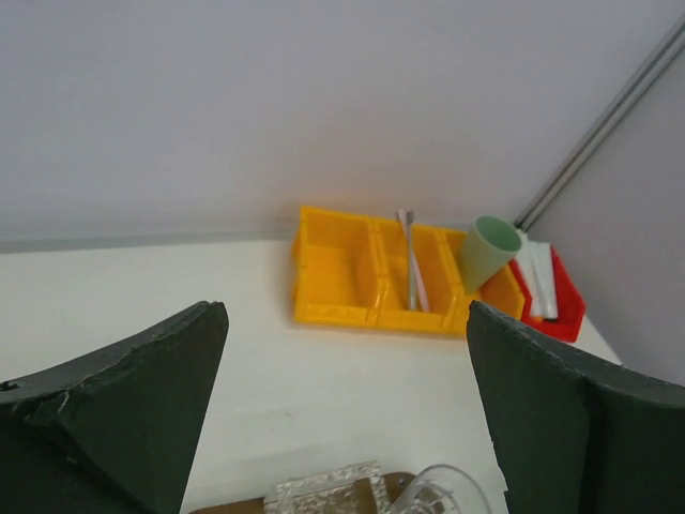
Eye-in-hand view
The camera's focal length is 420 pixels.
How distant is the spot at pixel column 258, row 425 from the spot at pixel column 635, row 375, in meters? 0.48
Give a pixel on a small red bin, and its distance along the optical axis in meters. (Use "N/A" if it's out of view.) column 567, row 311, 0.72 m
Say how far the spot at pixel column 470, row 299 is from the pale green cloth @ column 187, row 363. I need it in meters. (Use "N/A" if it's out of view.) N/A
